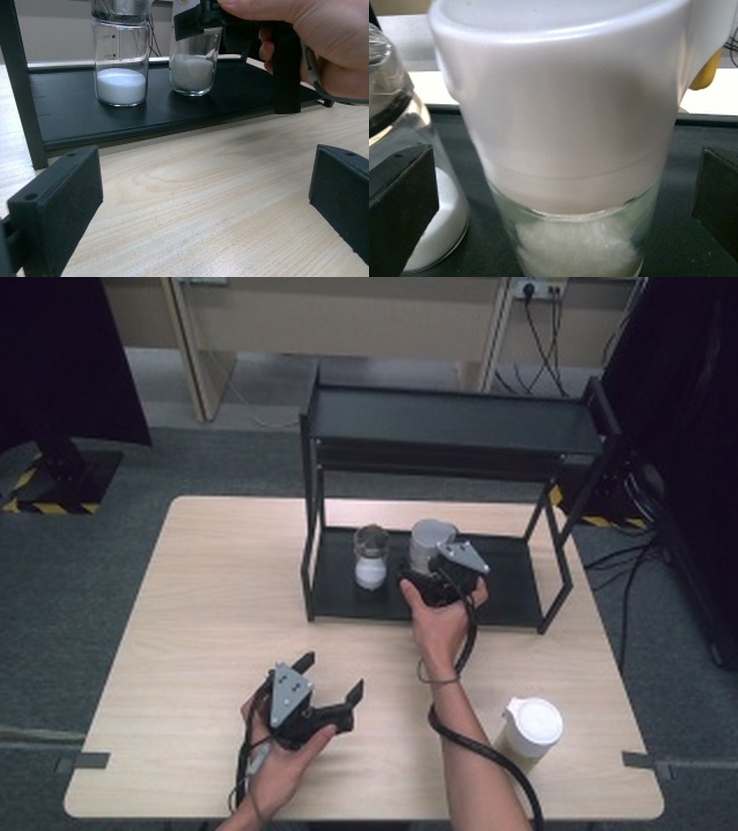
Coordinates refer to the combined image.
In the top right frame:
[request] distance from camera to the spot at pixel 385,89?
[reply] The range from the camera to the spot at pixel 385,89 is 0.102m.
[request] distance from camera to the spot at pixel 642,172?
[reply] The range from the camera to the spot at pixel 642,172 is 0.074m.
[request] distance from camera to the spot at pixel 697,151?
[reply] The range from the camera to the spot at pixel 697,151 is 0.202m.
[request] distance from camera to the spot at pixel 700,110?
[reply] The range from the camera to the spot at pixel 700,110 is 0.259m.
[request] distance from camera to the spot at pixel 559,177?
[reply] The range from the camera to the spot at pixel 559,177 is 0.068m.
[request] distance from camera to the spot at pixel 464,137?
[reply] The range from the camera to the spot at pixel 464,137 is 0.231m.
